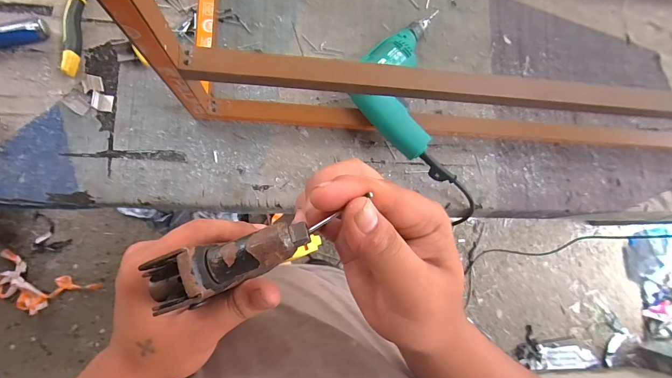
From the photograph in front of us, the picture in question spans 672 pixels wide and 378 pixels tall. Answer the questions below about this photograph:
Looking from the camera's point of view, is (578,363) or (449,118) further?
(578,363)

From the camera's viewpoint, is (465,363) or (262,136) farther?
(262,136)

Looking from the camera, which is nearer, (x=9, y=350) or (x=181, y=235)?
(x=181, y=235)

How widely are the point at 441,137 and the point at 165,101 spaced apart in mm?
426

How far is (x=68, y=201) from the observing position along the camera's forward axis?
46.1cm

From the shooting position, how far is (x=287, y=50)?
53.7cm

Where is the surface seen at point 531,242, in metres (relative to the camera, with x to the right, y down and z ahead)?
(0.829, 0.231, 1.479)

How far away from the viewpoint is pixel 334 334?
260mm

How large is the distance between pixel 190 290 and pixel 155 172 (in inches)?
15.41

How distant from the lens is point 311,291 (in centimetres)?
31.2

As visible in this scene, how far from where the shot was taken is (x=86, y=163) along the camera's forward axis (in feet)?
1.534

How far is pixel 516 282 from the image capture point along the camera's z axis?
1.432 m

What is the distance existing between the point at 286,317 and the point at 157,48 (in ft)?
0.837

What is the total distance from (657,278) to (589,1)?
1.600 metres

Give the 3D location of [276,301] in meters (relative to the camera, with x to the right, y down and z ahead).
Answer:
(-0.033, 0.062, 0.184)

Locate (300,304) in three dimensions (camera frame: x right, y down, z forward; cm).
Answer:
(-3.2, 10.2, 29.9)

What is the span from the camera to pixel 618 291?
153.0 centimetres

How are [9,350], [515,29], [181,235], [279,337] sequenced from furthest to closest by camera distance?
[9,350] → [515,29] → [279,337] → [181,235]

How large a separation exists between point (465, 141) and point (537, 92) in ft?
0.532

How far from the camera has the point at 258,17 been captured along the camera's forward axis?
534 millimetres

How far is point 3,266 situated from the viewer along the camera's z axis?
3.677 ft

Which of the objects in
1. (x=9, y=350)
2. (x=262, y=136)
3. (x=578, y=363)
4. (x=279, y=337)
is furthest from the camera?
(x=578, y=363)

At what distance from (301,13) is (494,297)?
1.332 m
